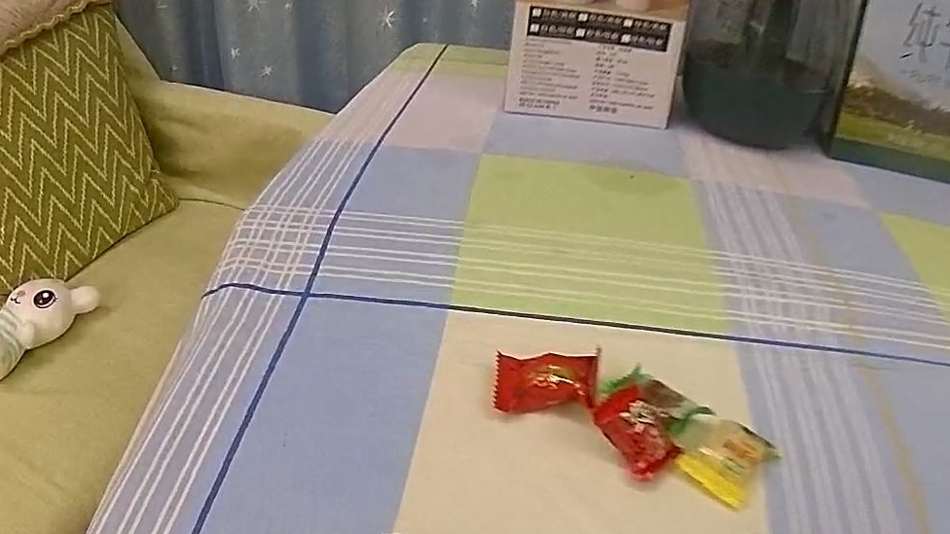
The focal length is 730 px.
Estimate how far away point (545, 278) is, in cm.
39.6
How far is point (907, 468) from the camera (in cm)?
32.1
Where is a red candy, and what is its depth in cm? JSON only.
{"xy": [531, 383], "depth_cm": 31.7}
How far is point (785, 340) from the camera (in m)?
0.381
